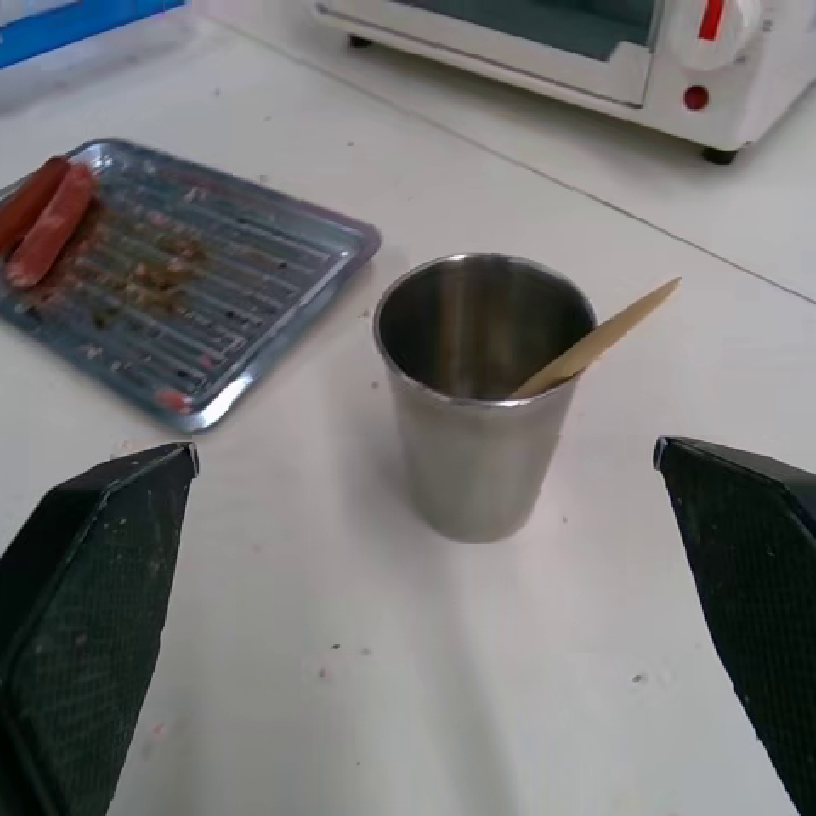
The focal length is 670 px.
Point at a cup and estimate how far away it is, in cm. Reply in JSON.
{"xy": [468, 323], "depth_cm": 21.7}
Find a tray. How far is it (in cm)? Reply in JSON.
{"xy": [196, 271], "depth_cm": 33.2}
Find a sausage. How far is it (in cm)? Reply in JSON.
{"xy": [33, 259], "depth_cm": 32.9}
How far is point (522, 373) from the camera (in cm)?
22.0
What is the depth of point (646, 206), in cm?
35.8
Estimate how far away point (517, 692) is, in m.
0.200
